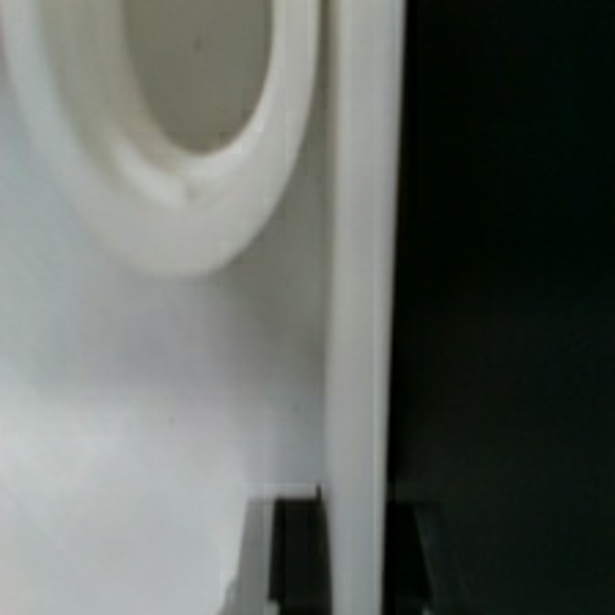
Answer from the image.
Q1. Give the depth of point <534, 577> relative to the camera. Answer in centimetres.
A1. About 11.0 centimetres from the camera.

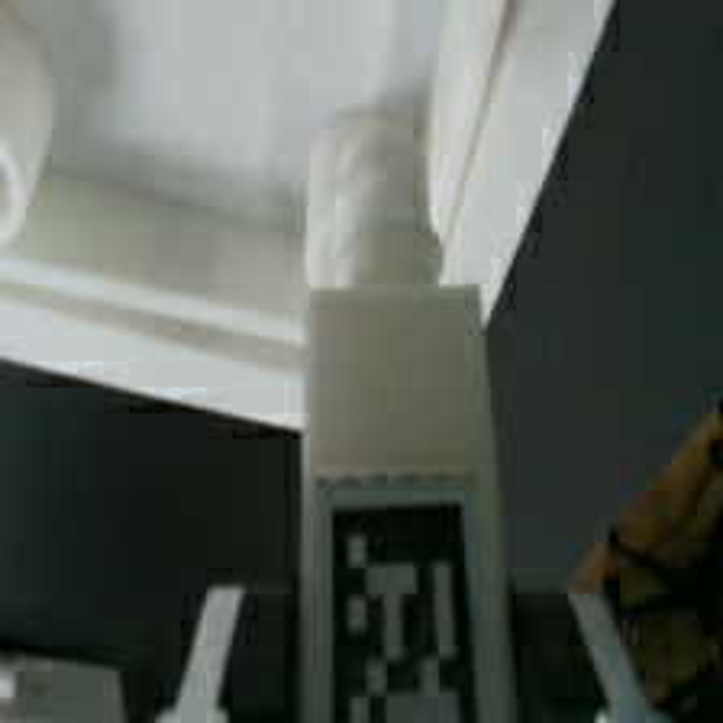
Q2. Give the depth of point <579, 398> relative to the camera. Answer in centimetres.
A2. About 23.4 centimetres from the camera.

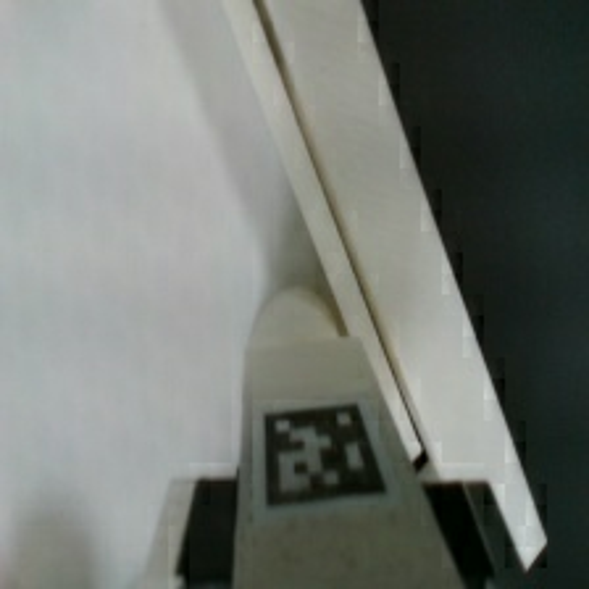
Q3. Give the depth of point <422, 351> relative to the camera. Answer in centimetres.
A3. About 11.7 centimetres from the camera.

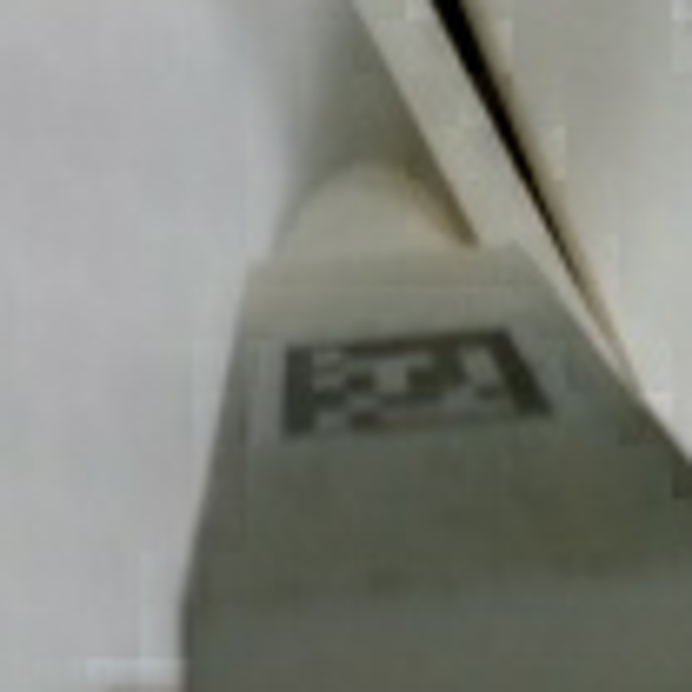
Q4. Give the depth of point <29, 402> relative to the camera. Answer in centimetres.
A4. About 14.9 centimetres from the camera.

